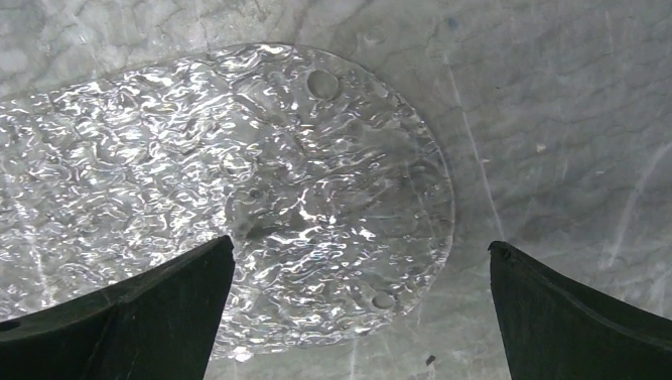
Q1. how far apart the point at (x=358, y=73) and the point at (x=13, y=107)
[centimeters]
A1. 12 cm

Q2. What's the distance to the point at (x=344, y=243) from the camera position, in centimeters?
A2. 16 cm

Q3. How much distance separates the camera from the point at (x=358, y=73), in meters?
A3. 0.13 m

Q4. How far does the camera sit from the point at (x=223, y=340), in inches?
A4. 7 in

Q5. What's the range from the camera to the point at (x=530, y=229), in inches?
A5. 6 in

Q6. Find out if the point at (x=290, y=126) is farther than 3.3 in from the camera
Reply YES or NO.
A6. YES

